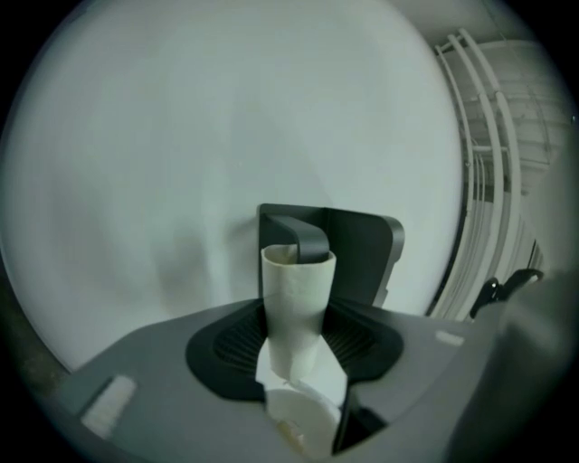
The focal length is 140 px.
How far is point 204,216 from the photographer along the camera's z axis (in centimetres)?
11.3

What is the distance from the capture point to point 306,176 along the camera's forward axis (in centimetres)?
13.5

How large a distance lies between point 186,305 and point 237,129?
0.193 metres

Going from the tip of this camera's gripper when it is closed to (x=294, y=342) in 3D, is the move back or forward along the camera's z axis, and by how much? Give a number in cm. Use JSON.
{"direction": "back", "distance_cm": 3.5}

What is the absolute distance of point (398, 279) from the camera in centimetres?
24.1

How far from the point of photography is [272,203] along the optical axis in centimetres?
13.2

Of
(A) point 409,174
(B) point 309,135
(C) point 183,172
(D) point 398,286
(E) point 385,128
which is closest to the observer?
(C) point 183,172

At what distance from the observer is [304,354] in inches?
3.11

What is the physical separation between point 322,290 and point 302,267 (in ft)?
0.069

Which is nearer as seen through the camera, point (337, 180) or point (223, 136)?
point (223, 136)

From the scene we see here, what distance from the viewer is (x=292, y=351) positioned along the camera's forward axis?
0.251 feet

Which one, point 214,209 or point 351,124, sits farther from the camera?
point 351,124

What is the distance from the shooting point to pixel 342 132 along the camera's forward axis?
13.7 cm

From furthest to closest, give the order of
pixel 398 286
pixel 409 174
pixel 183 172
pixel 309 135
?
pixel 398 286 > pixel 409 174 > pixel 309 135 > pixel 183 172

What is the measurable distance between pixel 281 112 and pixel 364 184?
0.130 m

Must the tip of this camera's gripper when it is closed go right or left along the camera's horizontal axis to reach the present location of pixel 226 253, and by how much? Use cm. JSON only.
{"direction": "left", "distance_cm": 7.2}

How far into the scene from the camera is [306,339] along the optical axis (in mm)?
76

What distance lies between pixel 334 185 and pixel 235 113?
127 mm

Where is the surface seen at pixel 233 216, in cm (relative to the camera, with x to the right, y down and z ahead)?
(-5.4, -1.3, 12.2)

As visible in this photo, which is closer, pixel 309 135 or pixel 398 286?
pixel 309 135

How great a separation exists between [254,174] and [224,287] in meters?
0.121

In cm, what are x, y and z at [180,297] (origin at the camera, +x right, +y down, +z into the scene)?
(-12.4, 7.6, 11.9)

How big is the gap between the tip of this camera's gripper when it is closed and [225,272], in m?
0.080

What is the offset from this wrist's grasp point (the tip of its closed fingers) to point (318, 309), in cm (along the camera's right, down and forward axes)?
(0.8, -0.6, -3.6)

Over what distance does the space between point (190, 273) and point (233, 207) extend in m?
0.083

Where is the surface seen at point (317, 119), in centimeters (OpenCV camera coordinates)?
(2.8, -12.2, 12.5)

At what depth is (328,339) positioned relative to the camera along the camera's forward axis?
78mm
